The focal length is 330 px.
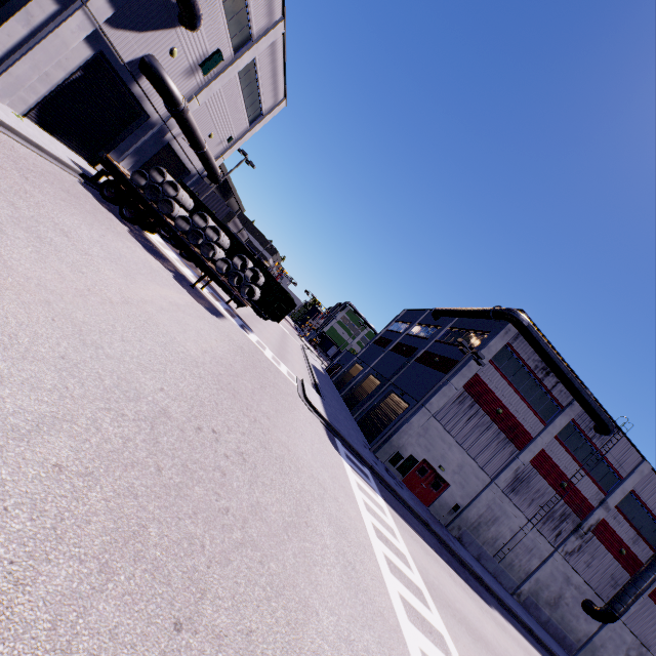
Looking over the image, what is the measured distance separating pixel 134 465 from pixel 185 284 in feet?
43.7

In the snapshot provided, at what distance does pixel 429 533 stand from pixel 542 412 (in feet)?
43.5

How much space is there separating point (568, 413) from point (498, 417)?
5495 millimetres

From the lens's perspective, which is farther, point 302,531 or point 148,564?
point 302,531

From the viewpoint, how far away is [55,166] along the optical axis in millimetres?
13336

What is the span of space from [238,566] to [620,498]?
33686 millimetres

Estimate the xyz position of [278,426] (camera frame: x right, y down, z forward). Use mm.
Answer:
(-1648, 3279, 10875)

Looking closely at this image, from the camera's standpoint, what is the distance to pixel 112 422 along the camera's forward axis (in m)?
4.70

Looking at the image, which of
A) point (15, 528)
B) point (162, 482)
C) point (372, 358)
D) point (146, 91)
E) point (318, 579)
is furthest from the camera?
point (372, 358)

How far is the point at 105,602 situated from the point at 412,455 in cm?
2305

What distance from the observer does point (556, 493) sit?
24938 millimetres

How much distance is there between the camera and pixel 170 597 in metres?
3.43

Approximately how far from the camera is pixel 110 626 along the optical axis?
9.16 ft

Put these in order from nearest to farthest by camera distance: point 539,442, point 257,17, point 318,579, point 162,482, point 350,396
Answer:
point 162,482, point 318,579, point 257,17, point 539,442, point 350,396

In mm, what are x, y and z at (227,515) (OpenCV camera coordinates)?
(-1602, 2967, 5203)

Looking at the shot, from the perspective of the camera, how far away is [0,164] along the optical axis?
870 cm

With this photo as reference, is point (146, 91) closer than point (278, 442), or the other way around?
point (278, 442)

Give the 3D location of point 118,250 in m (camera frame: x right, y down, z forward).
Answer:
(-7.31, -2.70, 11.45)

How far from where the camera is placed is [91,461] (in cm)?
391

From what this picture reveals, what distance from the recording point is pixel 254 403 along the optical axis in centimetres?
1076

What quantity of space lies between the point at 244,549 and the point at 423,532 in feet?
52.2

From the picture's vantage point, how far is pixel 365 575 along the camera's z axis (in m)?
7.61

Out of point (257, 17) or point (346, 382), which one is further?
point (346, 382)
